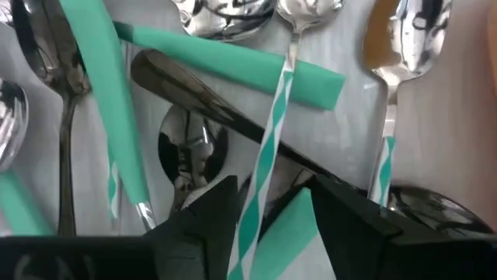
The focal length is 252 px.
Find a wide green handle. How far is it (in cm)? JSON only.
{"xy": [283, 234], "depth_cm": 12.8}
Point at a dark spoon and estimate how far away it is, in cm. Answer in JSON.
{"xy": [209, 91], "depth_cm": 12.6}
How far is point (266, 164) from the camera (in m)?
0.109
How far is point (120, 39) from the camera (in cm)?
13.2
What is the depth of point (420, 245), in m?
0.048
